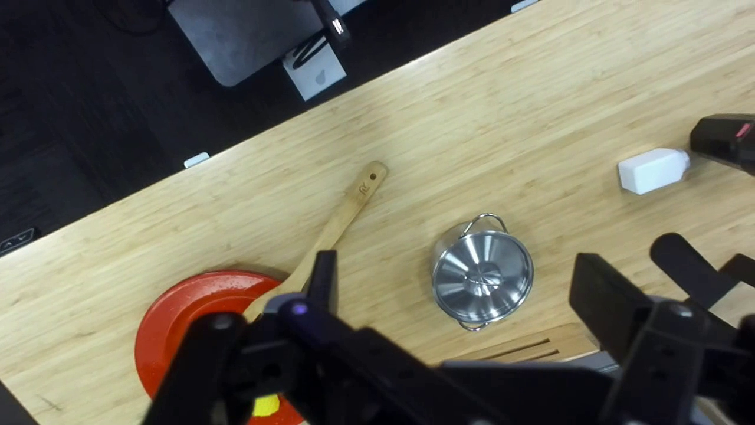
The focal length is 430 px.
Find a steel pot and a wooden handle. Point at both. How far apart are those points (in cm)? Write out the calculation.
Steel pot: pixel (483, 269), depth ≈ 50.3 cm
Wooden handle: pixel (370, 177), depth ≈ 51.5 cm
Gap in the image plane ≈ 17.0 cm
Depth gap = 51.5 - 50.3 = 1.2 cm
Distance = √(gap in the image plane² + depth gap²) = √(17.0² + 1.2²) = 17.0 cm
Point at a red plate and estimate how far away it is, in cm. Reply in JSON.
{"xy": [219, 291], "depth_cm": 53.7}
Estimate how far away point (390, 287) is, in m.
0.568
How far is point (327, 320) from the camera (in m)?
0.110
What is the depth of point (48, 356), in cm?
56.6
